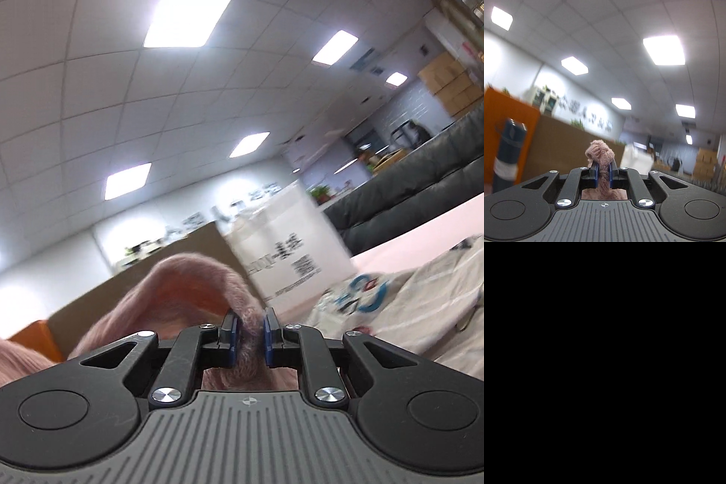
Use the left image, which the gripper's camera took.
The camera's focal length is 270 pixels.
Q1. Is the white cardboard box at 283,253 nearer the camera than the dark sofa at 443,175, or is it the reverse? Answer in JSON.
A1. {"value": "white cardboard box"}

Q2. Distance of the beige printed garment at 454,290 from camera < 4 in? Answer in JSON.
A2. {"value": false}

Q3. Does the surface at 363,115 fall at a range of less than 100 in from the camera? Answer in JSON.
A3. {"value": false}

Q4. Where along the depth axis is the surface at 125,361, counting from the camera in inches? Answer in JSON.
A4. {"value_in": 2.6}

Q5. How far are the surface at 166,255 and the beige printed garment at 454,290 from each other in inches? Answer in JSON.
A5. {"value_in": 18.5}

